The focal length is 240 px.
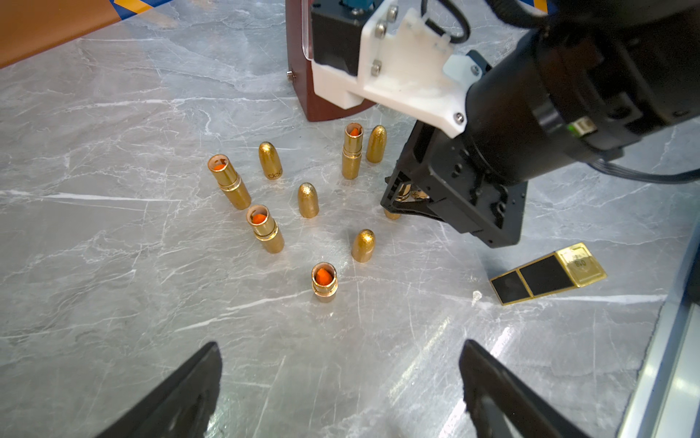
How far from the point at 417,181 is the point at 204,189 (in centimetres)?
21.9

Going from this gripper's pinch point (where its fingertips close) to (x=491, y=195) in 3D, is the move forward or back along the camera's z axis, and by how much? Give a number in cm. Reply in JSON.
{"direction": "forward", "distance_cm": 3.4}

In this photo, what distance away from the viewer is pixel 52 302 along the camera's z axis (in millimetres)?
201

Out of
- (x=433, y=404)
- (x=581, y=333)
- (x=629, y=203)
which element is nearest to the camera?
(x=433, y=404)

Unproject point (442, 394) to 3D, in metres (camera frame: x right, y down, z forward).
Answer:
(0.075, 0.127, 0.185)

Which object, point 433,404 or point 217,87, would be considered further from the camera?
point 217,87

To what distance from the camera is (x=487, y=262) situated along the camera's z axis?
22.9 centimetres

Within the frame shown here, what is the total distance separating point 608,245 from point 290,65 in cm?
38.9

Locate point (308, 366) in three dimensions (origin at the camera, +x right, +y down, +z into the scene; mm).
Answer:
(-26, 109, 189)

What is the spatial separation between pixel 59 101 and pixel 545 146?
47.9cm

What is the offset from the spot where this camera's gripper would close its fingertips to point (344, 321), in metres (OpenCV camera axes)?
(0.002, 0.033, 0.108)

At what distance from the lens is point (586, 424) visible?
0.592ft

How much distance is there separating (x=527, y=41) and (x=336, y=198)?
17.8 cm

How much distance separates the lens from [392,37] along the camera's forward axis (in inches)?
5.00

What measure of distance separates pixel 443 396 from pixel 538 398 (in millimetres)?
144

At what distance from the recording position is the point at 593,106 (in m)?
0.089

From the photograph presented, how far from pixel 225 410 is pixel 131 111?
0.320 meters

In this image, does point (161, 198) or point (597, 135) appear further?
point (161, 198)

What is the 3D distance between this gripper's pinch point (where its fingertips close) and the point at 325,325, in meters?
0.113

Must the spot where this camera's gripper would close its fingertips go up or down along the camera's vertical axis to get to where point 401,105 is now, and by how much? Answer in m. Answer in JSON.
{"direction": "up", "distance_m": 0.103}

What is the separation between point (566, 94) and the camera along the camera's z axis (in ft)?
0.305

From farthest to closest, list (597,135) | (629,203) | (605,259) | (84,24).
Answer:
1. (84,24)
2. (629,203)
3. (605,259)
4. (597,135)

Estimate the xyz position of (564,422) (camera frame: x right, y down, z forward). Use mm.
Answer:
(55, 48, 60)

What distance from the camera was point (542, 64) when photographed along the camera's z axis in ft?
0.320

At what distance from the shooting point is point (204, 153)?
270 mm

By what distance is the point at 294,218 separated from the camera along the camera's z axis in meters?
0.241

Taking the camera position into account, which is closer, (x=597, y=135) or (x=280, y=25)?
(x=597, y=135)
